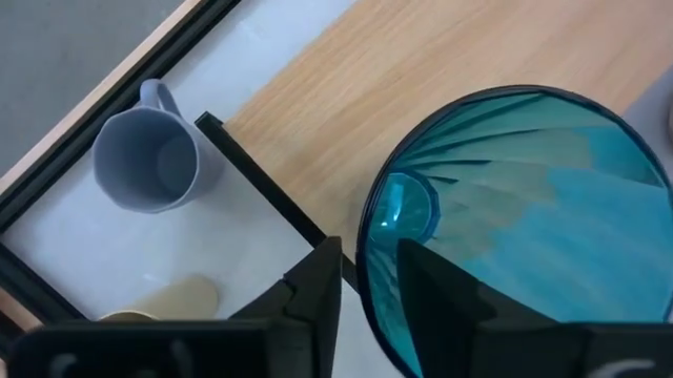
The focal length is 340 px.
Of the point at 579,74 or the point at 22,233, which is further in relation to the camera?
the point at 22,233

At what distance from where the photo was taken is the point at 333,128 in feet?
0.857

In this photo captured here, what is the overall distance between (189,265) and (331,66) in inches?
11.09

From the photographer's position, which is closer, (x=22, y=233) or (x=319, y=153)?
(x=319, y=153)

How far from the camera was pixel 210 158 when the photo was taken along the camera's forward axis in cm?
32.8

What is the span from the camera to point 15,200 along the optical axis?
0.369 meters

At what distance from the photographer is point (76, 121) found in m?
0.370

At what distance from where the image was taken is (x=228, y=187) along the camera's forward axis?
400 millimetres

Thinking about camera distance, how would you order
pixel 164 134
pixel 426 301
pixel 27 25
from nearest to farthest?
pixel 426 301 < pixel 164 134 < pixel 27 25

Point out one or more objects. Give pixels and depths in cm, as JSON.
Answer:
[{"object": "grey cup", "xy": [147, 159], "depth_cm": 35.8}]

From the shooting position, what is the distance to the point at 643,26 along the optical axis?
0.901 feet

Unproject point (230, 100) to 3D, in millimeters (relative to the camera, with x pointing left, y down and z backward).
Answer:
(129, -110, -405)

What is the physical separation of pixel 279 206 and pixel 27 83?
1569 millimetres

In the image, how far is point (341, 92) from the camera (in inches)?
10.33

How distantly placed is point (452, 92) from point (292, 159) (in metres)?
0.135

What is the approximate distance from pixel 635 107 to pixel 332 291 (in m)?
0.523

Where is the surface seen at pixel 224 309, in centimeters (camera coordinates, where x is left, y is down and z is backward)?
(13.5, 13.7, -39.7)

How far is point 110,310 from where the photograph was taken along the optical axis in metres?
0.390
